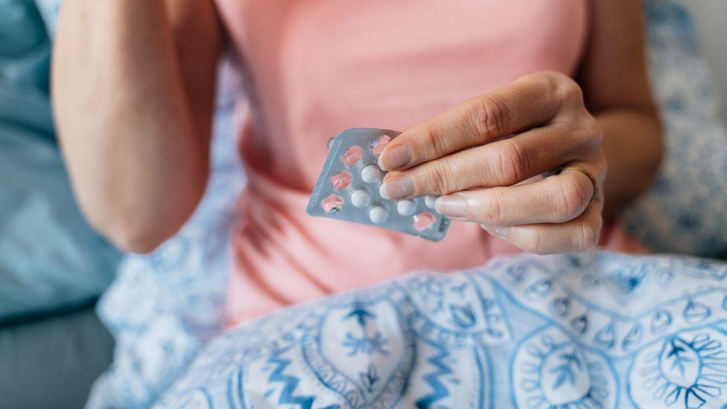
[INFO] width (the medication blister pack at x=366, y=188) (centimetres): 3.9
